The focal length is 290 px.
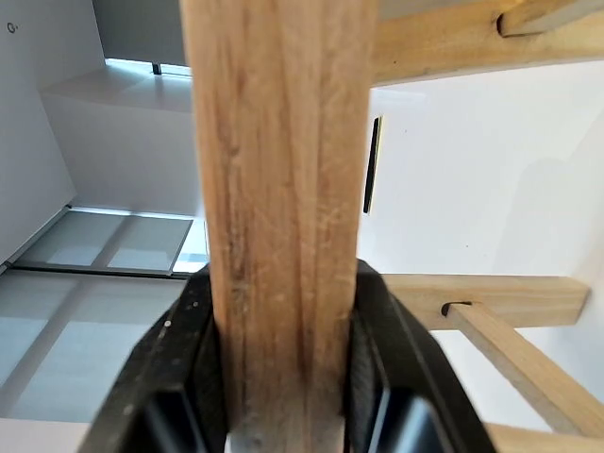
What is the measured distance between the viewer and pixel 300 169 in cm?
5.7

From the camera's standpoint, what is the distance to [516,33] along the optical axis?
4.08 inches

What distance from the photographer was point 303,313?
62 millimetres

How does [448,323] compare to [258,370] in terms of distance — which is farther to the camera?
[448,323]

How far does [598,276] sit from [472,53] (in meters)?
0.20

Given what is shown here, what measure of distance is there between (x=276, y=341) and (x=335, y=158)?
4.1 cm

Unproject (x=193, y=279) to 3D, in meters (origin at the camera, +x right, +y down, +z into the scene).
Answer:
(-0.027, 0.009, 0.073)

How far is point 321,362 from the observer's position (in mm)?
65

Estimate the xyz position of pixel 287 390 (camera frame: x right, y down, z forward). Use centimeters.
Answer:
(-0.2, 3.4, 6.7)

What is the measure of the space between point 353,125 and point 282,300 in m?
0.04

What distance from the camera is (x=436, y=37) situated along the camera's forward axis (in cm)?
10.2

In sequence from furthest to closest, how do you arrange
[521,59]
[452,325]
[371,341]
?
[452,325]
[521,59]
[371,341]

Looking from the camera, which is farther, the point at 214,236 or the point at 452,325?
the point at 452,325

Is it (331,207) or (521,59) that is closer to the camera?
(331,207)

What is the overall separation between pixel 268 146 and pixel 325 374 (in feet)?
0.17

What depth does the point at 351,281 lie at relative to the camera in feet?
0.20

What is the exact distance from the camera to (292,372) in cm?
6.5

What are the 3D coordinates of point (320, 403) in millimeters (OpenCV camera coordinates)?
(5, 38, 69)

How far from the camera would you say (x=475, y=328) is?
0.16m

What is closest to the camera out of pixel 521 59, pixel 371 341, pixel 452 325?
pixel 371 341

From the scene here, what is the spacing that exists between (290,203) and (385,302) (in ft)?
0.10

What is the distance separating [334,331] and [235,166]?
4.1 centimetres

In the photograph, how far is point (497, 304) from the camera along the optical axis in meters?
0.19
